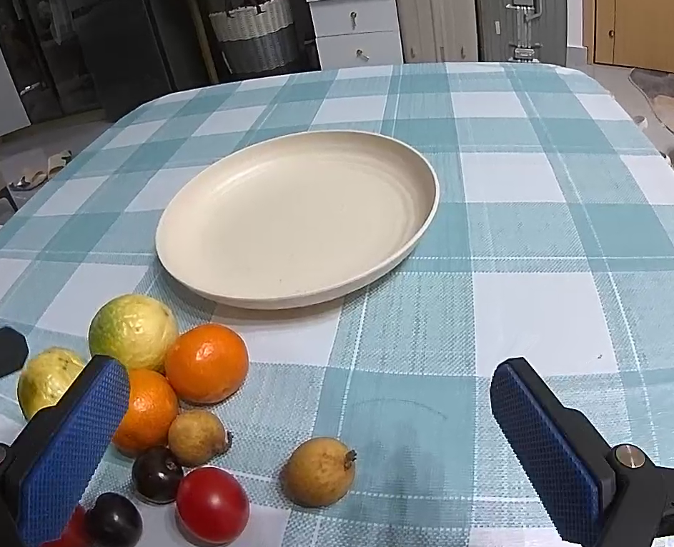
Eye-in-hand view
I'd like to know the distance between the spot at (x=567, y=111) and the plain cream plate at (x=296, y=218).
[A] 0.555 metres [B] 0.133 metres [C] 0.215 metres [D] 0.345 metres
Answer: D
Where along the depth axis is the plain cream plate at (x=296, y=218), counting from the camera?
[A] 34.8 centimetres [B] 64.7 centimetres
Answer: A
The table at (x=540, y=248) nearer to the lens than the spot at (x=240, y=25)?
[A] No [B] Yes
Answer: B
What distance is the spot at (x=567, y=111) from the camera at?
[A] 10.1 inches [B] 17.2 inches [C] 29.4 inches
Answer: B
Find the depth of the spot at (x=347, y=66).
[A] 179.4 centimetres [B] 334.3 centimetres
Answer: A
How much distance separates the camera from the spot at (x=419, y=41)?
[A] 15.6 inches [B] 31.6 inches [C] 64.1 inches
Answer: C
